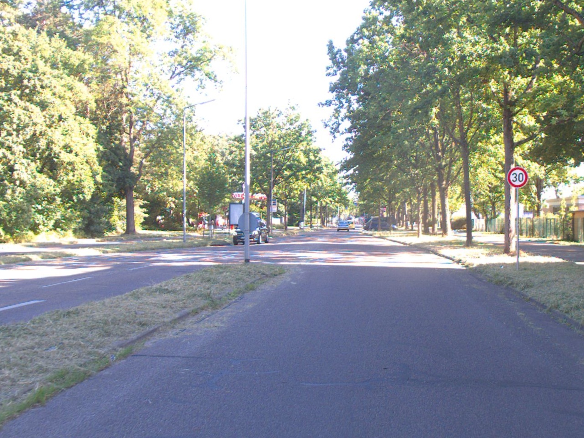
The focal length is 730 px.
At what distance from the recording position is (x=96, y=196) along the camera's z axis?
5280 cm

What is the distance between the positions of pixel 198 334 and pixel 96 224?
45.0 m

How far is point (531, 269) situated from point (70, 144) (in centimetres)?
3457

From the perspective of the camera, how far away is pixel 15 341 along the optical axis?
843 centimetres

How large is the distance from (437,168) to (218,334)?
42885mm

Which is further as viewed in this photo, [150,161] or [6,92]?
[150,161]

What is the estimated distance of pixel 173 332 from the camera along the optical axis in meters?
9.94

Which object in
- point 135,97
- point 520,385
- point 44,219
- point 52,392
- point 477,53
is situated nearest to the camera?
point 52,392

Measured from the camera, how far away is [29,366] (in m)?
7.16

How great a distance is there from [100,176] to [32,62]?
9718 mm

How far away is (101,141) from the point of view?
5313 centimetres

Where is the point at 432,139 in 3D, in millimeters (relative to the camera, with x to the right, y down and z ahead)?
(10237, -5516, 53212)

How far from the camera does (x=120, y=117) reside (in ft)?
184

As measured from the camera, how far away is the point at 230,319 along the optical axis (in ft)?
36.7

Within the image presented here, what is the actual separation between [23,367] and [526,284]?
11.9m

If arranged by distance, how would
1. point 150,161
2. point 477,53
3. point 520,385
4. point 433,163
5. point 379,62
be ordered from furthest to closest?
point 150,161 > point 433,163 > point 379,62 > point 477,53 > point 520,385

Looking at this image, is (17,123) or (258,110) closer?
(17,123)

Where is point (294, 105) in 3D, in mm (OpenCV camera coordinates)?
(210, -11658, 79131)

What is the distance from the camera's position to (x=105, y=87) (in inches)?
2206

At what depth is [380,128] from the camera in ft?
182

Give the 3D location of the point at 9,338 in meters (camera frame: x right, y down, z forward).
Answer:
(-3.27, 1.32, 8.59)

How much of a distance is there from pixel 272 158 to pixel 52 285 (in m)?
60.8
